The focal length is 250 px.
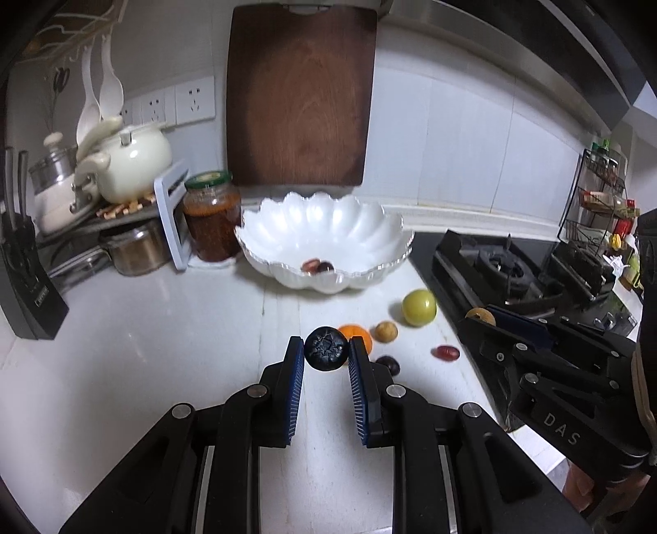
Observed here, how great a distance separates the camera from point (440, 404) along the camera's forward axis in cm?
23.1

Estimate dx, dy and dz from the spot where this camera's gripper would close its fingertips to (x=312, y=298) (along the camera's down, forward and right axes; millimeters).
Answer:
(-7, 230, -18)

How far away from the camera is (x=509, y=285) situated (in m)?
0.295

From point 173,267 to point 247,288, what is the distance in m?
0.169

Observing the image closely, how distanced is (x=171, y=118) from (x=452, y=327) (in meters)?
0.627

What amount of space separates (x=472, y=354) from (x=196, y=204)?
44.9 centimetres

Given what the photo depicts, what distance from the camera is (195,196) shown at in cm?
34.3

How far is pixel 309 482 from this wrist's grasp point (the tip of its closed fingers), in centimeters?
14.9

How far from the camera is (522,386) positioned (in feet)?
0.248

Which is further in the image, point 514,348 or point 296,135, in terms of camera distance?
point 296,135

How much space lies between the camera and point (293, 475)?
0.568 ft

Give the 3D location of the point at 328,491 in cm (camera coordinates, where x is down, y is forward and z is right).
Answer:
(18.4, 16.2, 0.3)

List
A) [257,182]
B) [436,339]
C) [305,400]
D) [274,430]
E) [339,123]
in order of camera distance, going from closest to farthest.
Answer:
[274,430] → [305,400] → [436,339] → [339,123] → [257,182]

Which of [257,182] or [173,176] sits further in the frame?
[257,182]

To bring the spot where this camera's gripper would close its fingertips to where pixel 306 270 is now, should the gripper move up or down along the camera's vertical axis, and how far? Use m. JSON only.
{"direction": "up", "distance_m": 0.049}

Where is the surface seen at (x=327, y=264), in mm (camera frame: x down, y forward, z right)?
(-22, 375, 3)

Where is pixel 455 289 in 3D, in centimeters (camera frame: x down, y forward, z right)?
(1.7, 38.4, 21.8)

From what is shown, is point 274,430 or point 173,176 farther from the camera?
point 173,176

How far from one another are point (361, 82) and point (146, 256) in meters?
0.499

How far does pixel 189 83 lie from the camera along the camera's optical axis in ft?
1.069

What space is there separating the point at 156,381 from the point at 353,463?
233mm

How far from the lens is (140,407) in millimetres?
199

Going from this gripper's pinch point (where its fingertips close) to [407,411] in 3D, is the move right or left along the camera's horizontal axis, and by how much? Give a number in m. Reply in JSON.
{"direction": "right", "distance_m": 0.025}

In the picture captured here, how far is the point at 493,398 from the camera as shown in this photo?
0.732 ft

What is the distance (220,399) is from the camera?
228 millimetres

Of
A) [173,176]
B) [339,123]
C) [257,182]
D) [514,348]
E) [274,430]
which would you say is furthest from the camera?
[257,182]

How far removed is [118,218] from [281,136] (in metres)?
0.322
